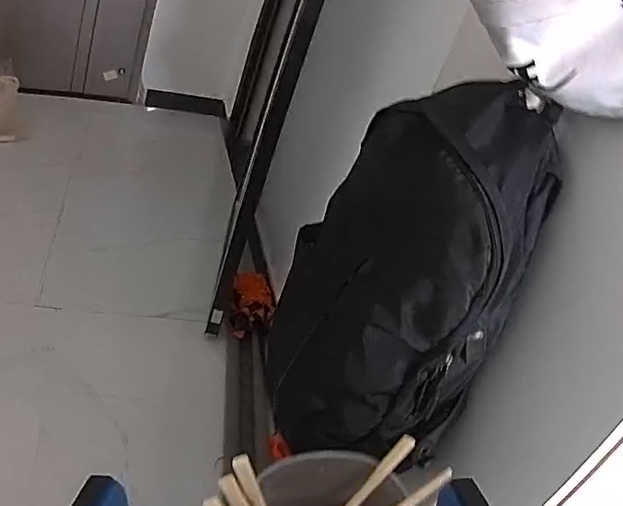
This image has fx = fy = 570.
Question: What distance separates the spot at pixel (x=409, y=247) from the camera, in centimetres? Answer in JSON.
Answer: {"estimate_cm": 50.1}

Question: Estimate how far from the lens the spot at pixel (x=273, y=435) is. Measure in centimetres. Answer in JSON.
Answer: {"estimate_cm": 100.9}

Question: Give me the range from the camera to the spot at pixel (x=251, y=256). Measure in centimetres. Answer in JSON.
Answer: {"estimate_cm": 142.5}

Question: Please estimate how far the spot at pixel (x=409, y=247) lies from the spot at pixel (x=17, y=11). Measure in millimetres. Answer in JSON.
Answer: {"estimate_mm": 2238}

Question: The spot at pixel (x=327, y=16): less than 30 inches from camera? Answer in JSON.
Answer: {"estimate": false}

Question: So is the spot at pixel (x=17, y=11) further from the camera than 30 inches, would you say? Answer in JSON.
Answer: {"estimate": true}

